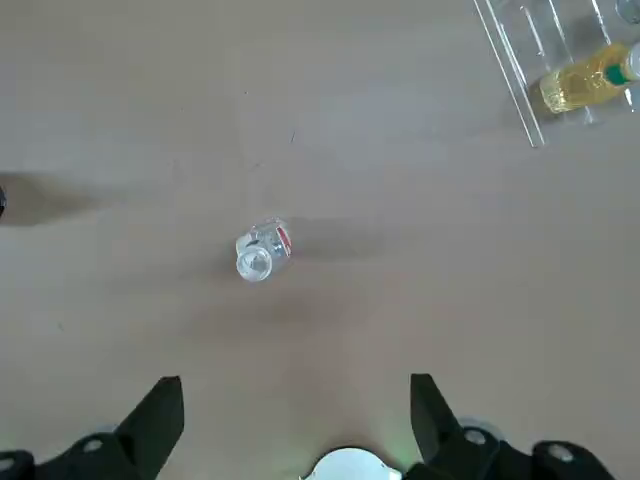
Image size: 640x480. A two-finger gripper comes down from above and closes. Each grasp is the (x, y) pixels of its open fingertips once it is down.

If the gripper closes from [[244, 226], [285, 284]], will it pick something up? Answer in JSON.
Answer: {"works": true}

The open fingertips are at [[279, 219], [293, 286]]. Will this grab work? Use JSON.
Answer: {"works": false, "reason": "misses"}

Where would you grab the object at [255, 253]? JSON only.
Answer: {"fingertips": [[250, 225], [265, 293]]}

